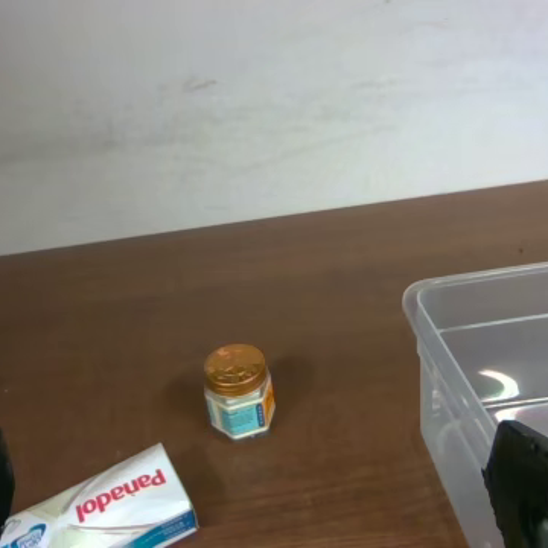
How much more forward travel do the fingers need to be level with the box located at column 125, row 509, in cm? 10.8 centimetres
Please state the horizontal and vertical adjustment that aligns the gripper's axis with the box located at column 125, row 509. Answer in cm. 6.6 centimetres to the left, 15.2 centimetres down
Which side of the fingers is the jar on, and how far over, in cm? 0.7 centimetres to the left
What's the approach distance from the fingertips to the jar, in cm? 17.1 centimetres
